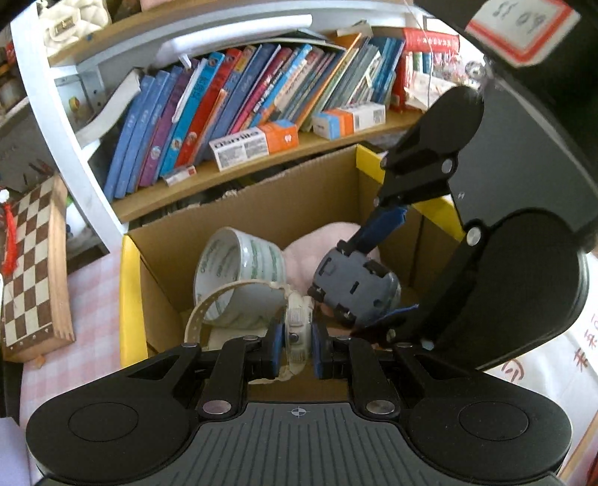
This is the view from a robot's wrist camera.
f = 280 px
real distance the surface at (114, 386) to the bookshelf seen at (261, 97): 19 inches.
camera range to the surface at (116, 220): 15 inches.
pixel of the cream wristwatch: (296, 325)
open cardboard box position in the image: (261, 209)
pixel of the tape roll: (239, 272)
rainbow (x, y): Not in frame.
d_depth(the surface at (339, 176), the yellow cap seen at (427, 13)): No yellow cap in this image.
